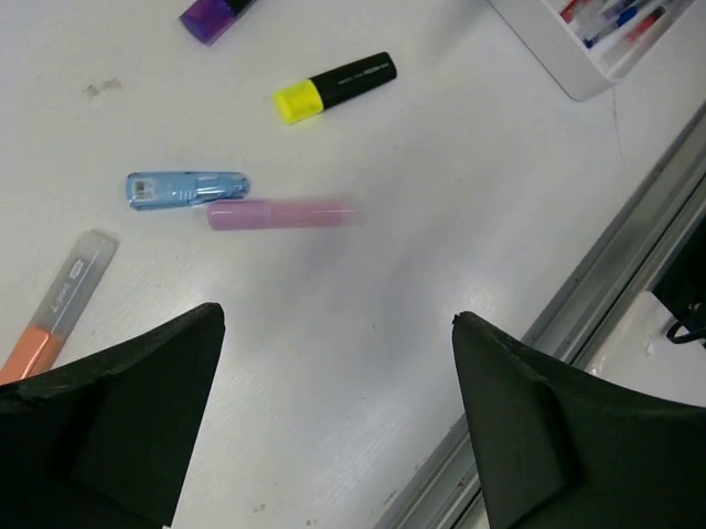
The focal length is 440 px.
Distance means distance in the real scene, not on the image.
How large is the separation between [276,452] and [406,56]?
1.127 ft

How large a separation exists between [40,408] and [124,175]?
29.6 centimetres

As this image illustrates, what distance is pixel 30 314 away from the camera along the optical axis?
0.30 meters

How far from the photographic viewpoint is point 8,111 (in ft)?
1.00

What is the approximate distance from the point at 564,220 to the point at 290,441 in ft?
1.01

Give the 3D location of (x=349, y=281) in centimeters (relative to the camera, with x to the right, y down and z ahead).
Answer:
(-0.3, 1.1, 35.1)

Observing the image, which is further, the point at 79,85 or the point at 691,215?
the point at 691,215

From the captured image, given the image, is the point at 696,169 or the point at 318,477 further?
the point at 696,169

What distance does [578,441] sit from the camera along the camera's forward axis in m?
0.07

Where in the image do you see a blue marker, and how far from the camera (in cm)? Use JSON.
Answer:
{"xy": [185, 187], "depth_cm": 31.6}

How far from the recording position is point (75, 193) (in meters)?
0.31

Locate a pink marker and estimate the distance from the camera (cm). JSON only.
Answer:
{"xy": [281, 215], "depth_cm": 32.9}

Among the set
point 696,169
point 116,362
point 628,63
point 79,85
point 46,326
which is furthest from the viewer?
point 696,169

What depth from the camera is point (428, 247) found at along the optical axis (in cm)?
36.8

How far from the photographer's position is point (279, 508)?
1.089ft

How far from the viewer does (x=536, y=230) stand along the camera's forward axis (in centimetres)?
39.1

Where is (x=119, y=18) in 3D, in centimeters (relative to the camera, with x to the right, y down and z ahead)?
(-17.6, -18.9, 32.3)

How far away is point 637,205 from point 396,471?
0.34 metres

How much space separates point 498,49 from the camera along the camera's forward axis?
1.283ft
